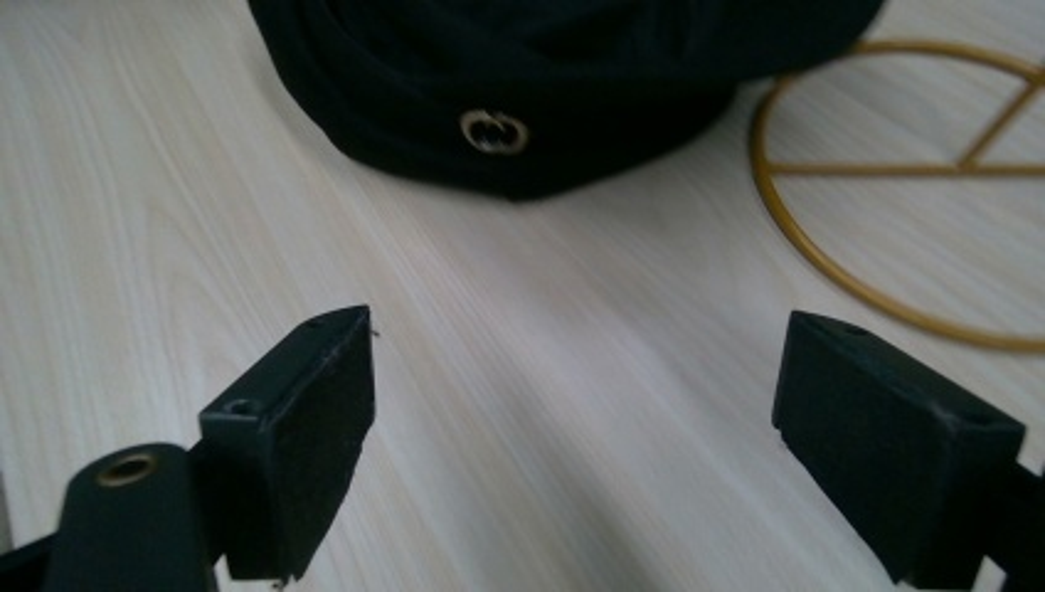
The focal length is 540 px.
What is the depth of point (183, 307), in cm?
20.1
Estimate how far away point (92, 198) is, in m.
0.230
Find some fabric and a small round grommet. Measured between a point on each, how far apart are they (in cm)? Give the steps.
Fabric: pixel (570, 104), depth ≈ 18.7 cm
Small round grommet: pixel (494, 131), depth ≈ 19.3 cm
Offset across the image ≈ 2.8 cm
Depth offset = 19.3 − 18.7 = 0.6 cm
Straight-line distance = √(offset across the image² + depth offset²) = √(2.8² + 0.6²) = 2.9 cm
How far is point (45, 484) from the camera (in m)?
0.170
